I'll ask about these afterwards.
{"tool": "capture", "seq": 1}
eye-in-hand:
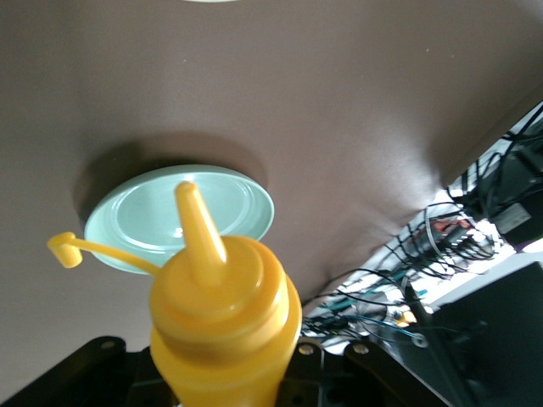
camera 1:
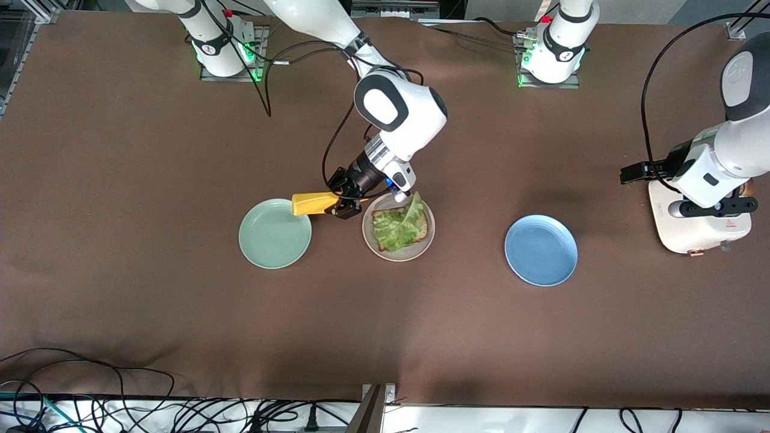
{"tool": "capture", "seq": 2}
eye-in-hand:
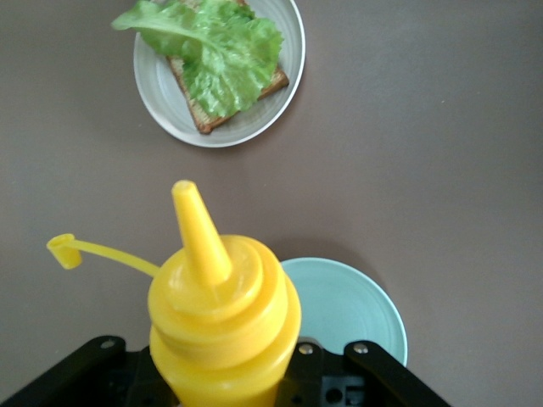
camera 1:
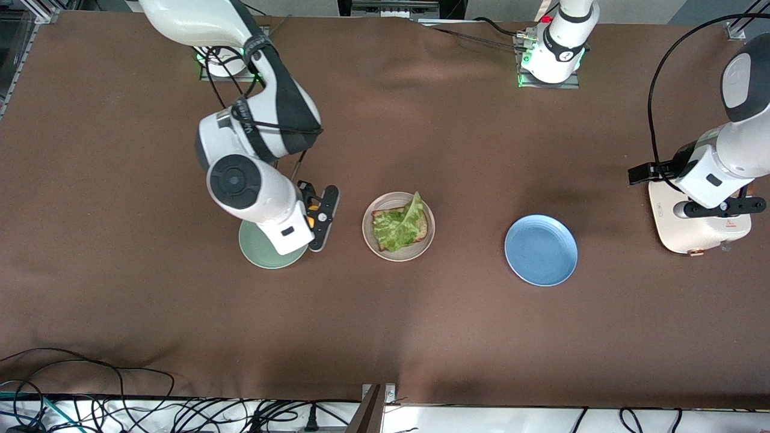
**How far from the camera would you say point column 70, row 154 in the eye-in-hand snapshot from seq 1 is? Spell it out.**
twenty-seven centimetres

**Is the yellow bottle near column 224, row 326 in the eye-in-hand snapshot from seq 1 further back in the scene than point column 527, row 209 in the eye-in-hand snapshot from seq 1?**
no

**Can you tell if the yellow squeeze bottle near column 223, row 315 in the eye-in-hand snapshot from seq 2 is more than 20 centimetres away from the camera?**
no

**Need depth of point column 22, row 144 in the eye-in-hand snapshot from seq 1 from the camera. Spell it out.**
twenty-five centimetres

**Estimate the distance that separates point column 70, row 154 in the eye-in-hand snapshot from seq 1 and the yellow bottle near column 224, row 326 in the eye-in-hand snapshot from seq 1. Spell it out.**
twenty-four centimetres

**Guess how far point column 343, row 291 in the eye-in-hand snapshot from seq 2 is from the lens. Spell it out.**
thirty-seven centimetres

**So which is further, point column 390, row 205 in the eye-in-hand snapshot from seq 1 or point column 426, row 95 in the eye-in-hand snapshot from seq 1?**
point column 390, row 205 in the eye-in-hand snapshot from seq 1

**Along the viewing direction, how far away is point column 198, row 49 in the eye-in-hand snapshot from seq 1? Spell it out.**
twenty-three centimetres

